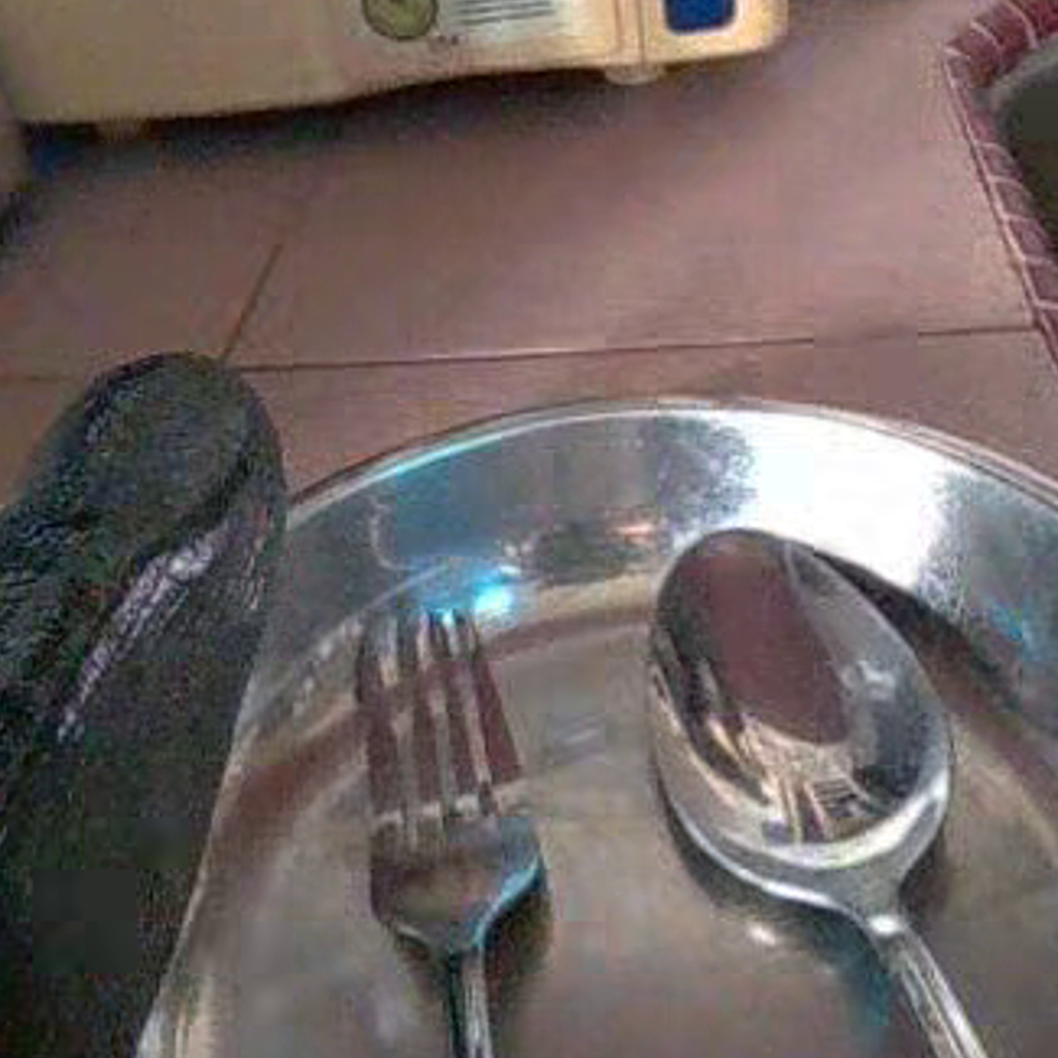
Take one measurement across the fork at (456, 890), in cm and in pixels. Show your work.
Actual span ≈ 2.3 cm
Edges: (373, 896), (545, 884)
Apparent span = √((545 - 373)² + (896 - 884)²) = 172 px
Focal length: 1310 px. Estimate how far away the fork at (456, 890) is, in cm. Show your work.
Depth = focal length · actual span / apparent span = 1310 · 2.3 / 172 = 17.5 cm
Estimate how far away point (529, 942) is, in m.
0.175
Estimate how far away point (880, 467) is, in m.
0.203
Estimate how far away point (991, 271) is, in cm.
29.3
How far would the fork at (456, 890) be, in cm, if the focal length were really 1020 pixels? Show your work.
Depth = focal length · actual span / apparent span = 1020 · 2.3 / 172 = 13.6 cm
